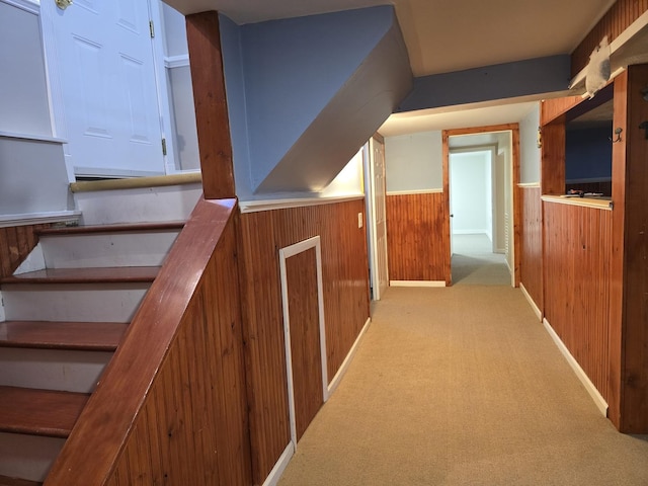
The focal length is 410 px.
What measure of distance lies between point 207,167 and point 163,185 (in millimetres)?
517

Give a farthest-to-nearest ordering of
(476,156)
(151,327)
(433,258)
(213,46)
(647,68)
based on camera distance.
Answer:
(476,156), (433,258), (647,68), (213,46), (151,327)

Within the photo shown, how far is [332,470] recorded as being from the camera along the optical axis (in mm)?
1969

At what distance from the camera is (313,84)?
1.68 m

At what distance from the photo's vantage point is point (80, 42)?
2293 mm

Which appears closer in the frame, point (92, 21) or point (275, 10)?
point (275, 10)

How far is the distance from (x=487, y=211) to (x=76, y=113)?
10.00 m

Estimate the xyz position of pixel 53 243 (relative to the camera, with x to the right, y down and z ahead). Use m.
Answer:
(-1.24, 0.00, 1.89)

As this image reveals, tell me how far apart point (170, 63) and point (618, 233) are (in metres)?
3.07

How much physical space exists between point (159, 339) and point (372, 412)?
5.43 feet

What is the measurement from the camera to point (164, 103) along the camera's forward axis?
2.97 metres

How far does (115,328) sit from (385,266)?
13.9ft

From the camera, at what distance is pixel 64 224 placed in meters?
2.04

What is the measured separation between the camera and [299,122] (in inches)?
67.1

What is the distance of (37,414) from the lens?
1.31m

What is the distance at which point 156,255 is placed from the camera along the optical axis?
5.93 ft

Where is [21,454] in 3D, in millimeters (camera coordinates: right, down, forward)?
(-968, 676, 1326)

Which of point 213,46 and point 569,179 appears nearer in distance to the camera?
point 213,46

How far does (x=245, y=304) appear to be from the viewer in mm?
1645

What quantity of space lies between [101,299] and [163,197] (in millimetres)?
596

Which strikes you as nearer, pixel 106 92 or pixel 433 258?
pixel 106 92

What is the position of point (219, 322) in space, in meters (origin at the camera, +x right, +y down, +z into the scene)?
(-0.38, 0.29, 1.49)

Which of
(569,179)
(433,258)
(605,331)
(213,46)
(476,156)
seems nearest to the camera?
(213,46)
